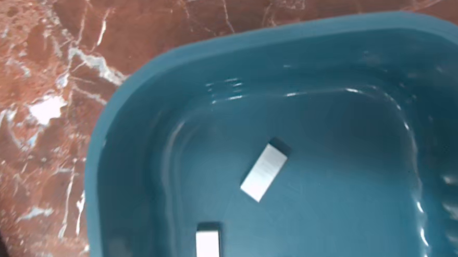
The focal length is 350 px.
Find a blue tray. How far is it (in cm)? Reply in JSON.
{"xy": [114, 166], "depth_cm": 14.4}
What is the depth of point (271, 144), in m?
0.188
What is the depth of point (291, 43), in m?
0.130
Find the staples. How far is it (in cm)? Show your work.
Pixel: (265, 171)
Endpoints: (248, 195), (279, 149)
Size in pixels = √((279 - 248)² + (195 - 149)²) = 55 px
Real size ≈ 2.8 cm
Distance from the camera = focal length × real size / size in pixels = 350 × 2.8 / 55 = 17.8 cm
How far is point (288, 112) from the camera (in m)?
0.188
